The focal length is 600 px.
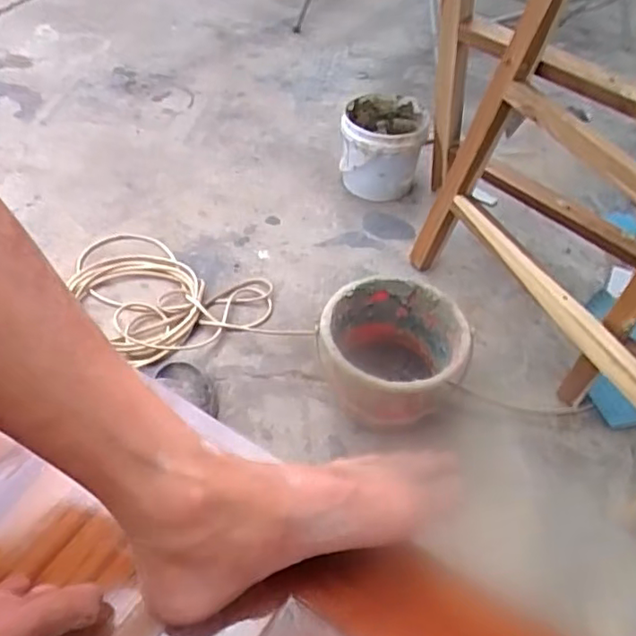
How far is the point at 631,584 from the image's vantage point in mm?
854

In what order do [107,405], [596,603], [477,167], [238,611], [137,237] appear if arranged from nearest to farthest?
[107,405], [238,611], [596,603], [477,167], [137,237]

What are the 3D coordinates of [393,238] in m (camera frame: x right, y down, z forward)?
(0.168, -0.176, 1.329)

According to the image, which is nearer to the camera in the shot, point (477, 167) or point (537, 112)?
point (537, 112)

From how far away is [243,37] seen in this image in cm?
206.2

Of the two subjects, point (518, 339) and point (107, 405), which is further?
point (518, 339)

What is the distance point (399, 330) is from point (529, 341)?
0.943ft

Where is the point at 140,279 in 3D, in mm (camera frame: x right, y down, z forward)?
(-359, -79, 1207)

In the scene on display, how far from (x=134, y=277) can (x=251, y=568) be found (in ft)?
3.05

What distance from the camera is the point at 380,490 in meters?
0.40

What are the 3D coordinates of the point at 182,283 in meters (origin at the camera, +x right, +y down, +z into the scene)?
(-0.270, -0.069, 1.192)

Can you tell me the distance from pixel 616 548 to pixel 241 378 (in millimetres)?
645

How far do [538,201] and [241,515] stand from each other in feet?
3.51

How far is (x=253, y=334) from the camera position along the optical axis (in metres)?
1.10

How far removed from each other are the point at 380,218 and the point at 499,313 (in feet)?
1.25

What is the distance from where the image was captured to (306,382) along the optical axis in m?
1.06

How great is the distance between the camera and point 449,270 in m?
1.24

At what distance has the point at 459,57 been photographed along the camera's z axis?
1.15 metres

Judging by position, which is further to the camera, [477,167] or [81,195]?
[81,195]

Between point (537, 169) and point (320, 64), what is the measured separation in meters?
0.79

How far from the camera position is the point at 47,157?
151.4 centimetres

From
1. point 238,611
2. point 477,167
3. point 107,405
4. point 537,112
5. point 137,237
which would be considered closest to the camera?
point 107,405

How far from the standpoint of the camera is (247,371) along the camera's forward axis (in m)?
1.07
